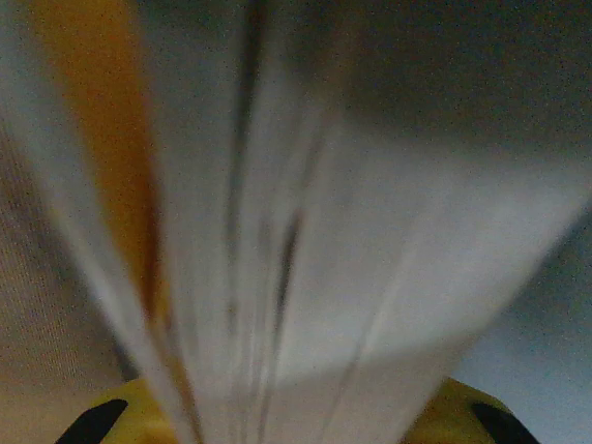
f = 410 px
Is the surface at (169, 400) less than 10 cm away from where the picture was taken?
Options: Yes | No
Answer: Yes
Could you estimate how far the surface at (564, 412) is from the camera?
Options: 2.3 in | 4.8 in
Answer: 4.8 in
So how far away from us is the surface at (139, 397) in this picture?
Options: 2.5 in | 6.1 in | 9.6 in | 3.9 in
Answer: 2.5 in
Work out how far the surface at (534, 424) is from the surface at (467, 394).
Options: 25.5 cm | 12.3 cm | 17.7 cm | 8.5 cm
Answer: 8.5 cm
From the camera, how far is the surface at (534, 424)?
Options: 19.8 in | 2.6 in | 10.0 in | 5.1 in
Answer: 5.1 in
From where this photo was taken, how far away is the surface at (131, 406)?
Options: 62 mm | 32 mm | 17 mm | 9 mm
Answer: 62 mm
